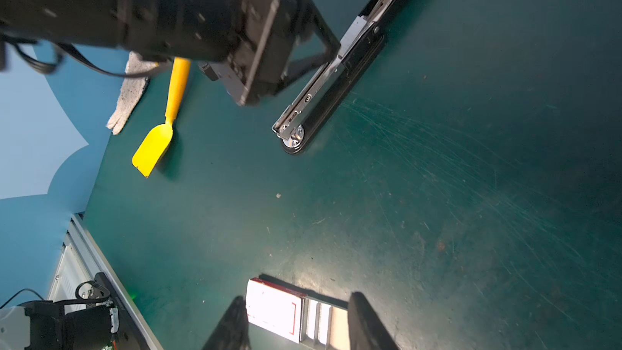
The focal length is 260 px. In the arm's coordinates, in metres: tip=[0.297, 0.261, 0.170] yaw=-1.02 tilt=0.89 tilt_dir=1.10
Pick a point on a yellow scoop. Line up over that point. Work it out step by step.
Yellow scoop: at (157, 141)
Spot straight below the gripper: (388, 263)
Offset right in the image ≈ -0.359 m
Offset up in the image ≈ 0.169 m
Image right, in the arm's axes = (cos(yaw), sin(yaw)) = (cos(-1.02), sin(-1.02)) = (0.523, -0.852)
Image up, in the arm's axes = (-sin(yaw), cos(yaw)) = (0.852, 0.523)
Move = offset right · image right + offset up · image up = -0.359 · (0.523, -0.852) + 0.169 · (0.852, 0.523) = (-0.044, 0.394) m
Goal = tip + move = (0.297, 0.261) + (-0.044, 0.394) = (0.253, 0.655) m
Length of the move = √((-0.044)² + 0.394²) = 0.396 m
Lined up to begin with (within 0.02 m)? 0.396 ≥ 0.02, so no
